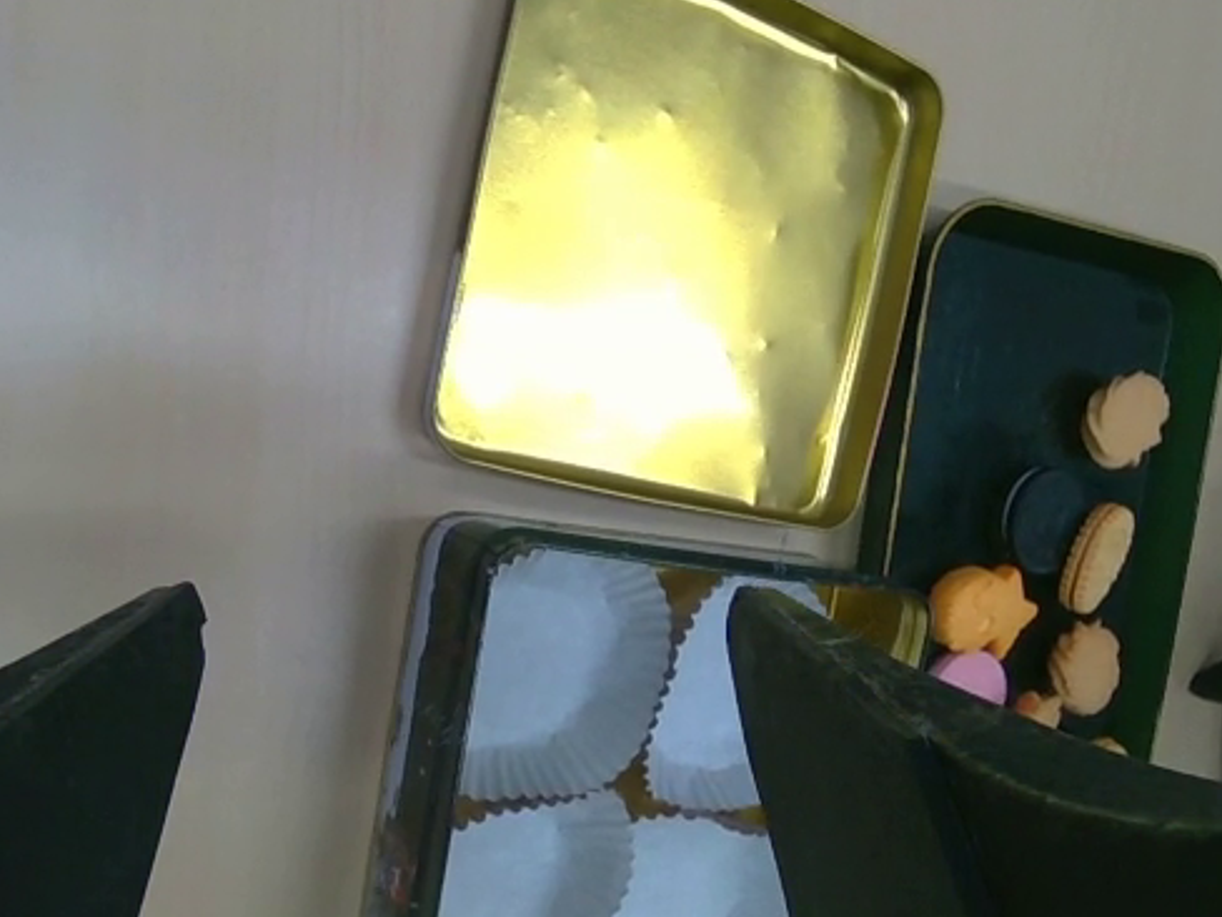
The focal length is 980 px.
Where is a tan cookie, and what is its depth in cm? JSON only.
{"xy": [1100, 552], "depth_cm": 40.7}
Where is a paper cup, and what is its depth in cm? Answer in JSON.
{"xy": [537, 878], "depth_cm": 33.0}
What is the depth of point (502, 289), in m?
0.31
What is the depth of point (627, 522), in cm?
34.4
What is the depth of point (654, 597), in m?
0.33
